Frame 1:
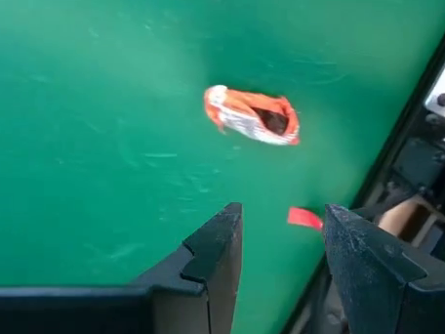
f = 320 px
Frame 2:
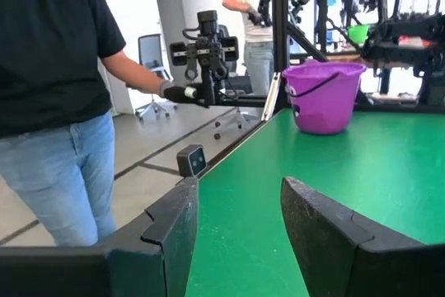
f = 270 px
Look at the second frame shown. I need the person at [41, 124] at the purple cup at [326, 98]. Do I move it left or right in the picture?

right

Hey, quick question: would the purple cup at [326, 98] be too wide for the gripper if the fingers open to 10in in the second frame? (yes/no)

no

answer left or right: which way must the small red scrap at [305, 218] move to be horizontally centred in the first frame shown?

left

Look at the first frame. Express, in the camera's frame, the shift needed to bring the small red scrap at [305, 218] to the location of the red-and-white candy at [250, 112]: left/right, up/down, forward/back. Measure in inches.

left 1.8in / up 3.2in / back 2.3in

